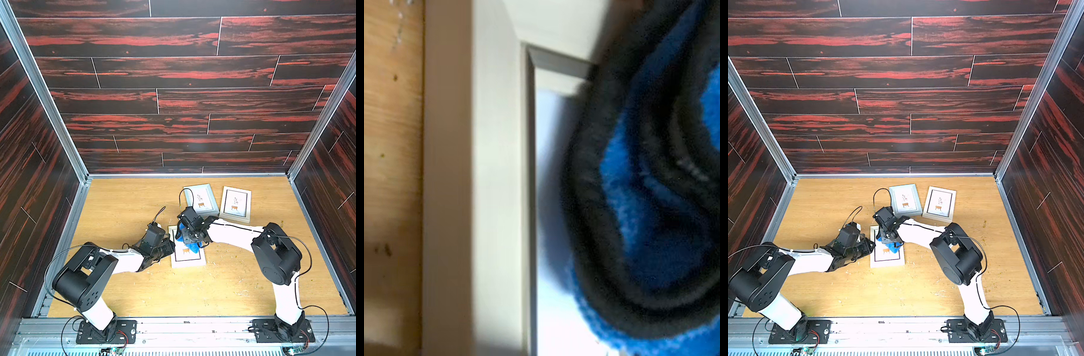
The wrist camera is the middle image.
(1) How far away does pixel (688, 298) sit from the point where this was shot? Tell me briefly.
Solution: 3.7 in, roughly.
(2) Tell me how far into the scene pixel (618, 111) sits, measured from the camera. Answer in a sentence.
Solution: I'd estimate 4.2 in.
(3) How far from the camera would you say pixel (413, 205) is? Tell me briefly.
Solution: 3.8 in from the camera.
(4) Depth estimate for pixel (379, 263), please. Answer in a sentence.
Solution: It's 3.5 in away.
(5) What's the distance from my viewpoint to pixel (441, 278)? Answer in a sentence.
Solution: I'd say 3.4 in.
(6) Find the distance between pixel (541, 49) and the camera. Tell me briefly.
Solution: Depth: 3.9 in.
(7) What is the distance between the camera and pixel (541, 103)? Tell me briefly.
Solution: Approximately 4.0 in.
